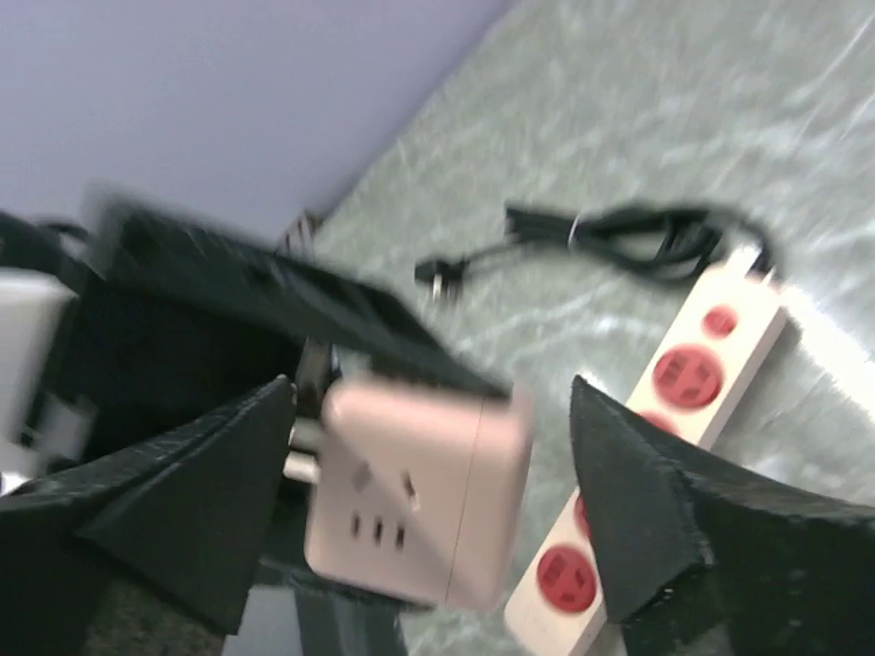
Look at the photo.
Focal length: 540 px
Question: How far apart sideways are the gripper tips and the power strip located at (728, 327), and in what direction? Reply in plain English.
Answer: Probably 0.158m right.

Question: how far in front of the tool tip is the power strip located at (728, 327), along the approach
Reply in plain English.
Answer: 0.107m.

